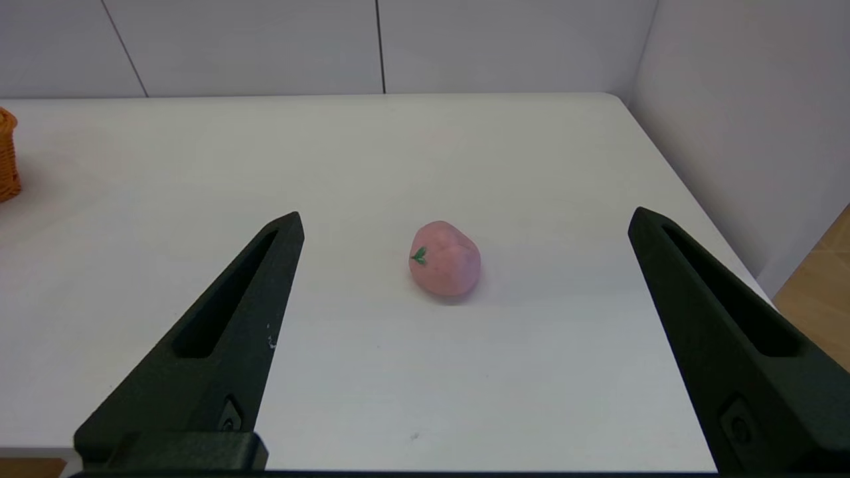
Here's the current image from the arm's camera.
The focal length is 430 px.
[request] What's the camera's distance to the peach? (in cm)
[reply] 30.8
[request] What's the camera's distance to the basket? (in cm)
[reply] 44.9
[request] What's the peach's width? (in cm)
[reply] 5.6
